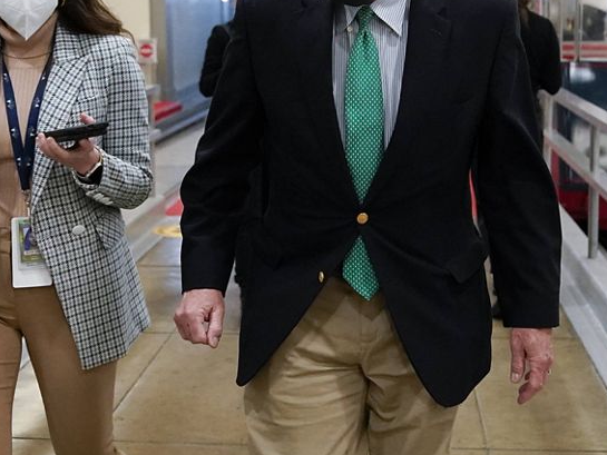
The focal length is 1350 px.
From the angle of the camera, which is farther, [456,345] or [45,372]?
[45,372]

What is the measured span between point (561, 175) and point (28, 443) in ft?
16.7

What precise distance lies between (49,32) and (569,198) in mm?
6252

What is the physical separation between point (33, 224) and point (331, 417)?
79 cm

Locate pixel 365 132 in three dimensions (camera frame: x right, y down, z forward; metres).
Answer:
(0.11, -0.17, 2.45)

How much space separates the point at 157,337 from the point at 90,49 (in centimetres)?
315

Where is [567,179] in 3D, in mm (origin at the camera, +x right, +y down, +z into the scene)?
(1713, -311, 8699)

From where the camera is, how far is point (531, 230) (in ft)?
8.18

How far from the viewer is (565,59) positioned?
30.1 ft

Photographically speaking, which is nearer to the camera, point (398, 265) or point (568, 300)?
point (398, 265)

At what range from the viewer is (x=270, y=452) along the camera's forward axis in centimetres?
249

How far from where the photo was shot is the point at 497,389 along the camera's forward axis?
5148 millimetres

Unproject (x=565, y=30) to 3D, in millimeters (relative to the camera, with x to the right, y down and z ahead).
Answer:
(1816, -1368, 9276)

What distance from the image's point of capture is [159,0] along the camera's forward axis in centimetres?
2108

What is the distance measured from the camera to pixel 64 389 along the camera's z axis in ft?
9.68

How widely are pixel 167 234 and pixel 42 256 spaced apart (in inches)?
236

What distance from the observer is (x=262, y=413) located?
99.7 inches

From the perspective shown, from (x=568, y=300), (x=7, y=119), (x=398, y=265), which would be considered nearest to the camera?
(x=398, y=265)

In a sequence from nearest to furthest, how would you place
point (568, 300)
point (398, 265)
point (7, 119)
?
point (398, 265), point (7, 119), point (568, 300)

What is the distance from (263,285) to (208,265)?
132 millimetres

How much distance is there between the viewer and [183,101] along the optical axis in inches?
1051

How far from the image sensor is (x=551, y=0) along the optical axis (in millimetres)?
9412

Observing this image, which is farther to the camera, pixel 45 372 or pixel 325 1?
pixel 45 372
